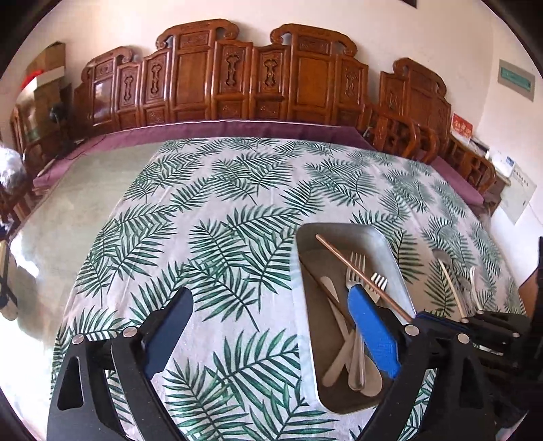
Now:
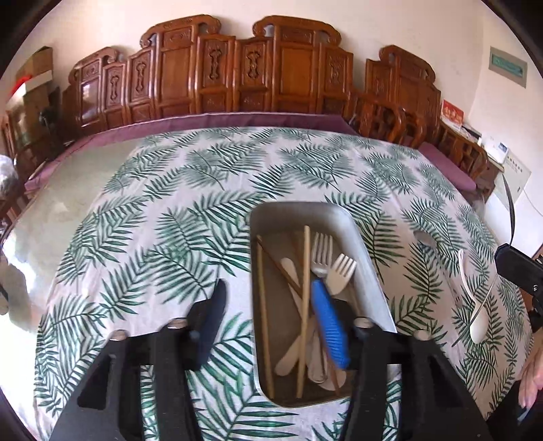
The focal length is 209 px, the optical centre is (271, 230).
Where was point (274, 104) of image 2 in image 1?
[289, 113]
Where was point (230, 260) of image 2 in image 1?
[270, 278]
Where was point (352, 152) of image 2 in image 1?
[372, 169]
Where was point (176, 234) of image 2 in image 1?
[212, 249]
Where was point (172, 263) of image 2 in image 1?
[210, 279]
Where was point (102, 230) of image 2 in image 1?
[127, 239]
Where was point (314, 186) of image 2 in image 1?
[342, 203]
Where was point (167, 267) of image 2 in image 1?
[205, 283]
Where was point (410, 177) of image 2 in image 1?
[426, 194]
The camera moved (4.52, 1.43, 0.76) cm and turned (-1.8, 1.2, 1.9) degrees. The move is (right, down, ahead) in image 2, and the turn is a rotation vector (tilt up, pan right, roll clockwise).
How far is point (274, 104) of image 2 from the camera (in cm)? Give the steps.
Match in image 1: (289, 113)
Lens distortion: too large to triangulate
Depth by eye ≈ 102.9 cm
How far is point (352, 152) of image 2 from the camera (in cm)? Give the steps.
Match in image 1: (372, 169)
Lens distortion: too large to triangulate
Depth by eye ≈ 48.5 cm
